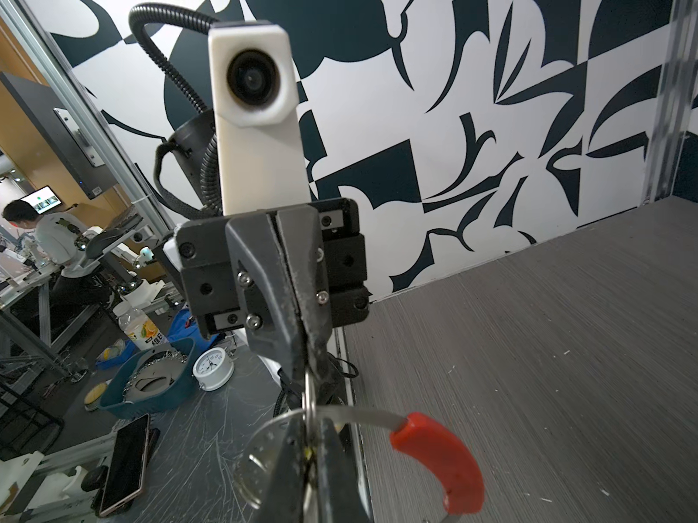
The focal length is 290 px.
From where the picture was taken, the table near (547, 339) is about 51 centimeters away.
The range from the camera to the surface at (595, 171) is 71 centimeters.
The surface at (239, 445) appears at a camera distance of 51 centimeters.
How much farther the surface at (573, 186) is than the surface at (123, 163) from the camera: 18 centimeters.
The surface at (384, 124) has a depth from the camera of 59 centimeters.
